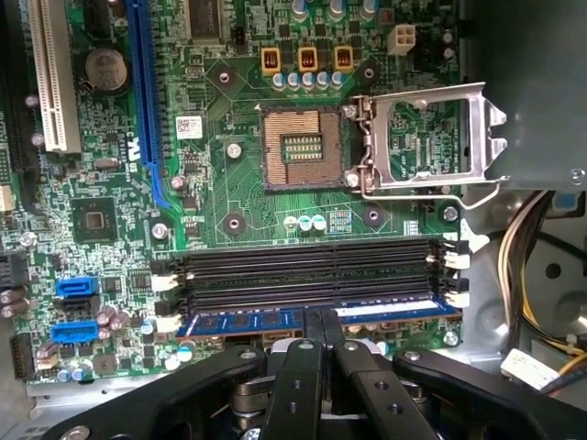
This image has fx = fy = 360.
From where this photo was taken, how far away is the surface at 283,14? Along the camera's viewing axis, the surface at 283,14 is 183 mm out.
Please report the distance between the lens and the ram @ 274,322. The camera's distance to the ram @ 274,322 comes out to 178 mm.
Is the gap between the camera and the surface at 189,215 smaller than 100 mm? No
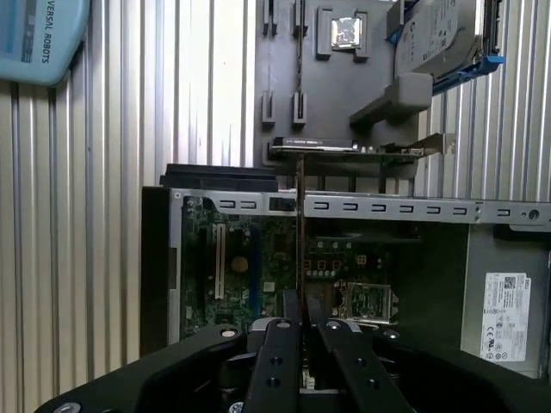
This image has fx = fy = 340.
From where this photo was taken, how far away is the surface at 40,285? Along the camera's viewing axis, the surface at 40,285 is 402 mm out.
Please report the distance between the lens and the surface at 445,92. The camera's distance to the surface at 445,92 comes out to 432 mm.
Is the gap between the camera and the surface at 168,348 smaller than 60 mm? No
